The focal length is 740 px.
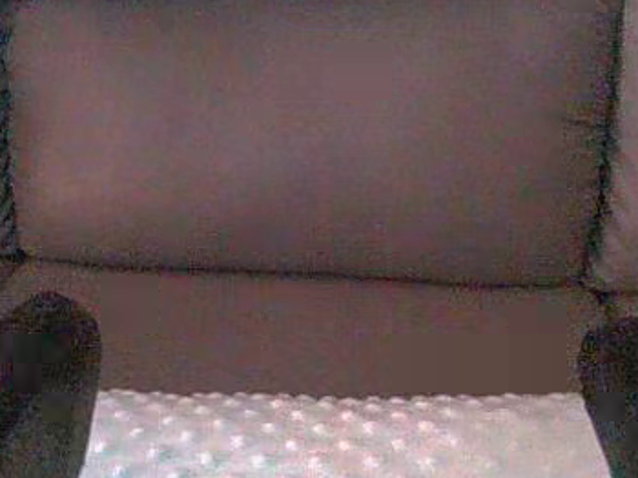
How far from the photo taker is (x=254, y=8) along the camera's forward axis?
619 mm

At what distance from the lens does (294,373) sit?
54.5cm

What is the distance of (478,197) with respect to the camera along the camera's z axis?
0.62 meters

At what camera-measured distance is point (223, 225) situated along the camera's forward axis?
0.63 metres

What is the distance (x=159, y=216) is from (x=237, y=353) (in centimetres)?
15.0

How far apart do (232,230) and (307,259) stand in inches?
2.72

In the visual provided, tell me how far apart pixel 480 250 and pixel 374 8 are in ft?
0.71

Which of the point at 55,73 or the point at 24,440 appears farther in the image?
the point at 55,73

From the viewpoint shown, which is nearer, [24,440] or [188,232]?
[24,440]

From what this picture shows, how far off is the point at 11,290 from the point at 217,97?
0.837ft

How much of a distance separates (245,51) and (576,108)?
0.28 m

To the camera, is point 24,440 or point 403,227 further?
point 403,227

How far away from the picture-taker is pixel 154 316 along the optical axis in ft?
1.98

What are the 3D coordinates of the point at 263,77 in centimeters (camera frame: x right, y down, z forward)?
(-4.6, -13.2, 61.3)

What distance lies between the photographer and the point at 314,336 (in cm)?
57.9

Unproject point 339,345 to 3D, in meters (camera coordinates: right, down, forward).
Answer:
(0.016, 0.084, 0.572)

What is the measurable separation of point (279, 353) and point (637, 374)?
48.5 centimetres

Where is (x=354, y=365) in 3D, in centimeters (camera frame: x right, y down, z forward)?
(2.7, 9.6, 55.2)

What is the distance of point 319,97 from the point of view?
610 mm

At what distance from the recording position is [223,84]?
24.24 inches

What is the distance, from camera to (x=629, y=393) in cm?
9.0
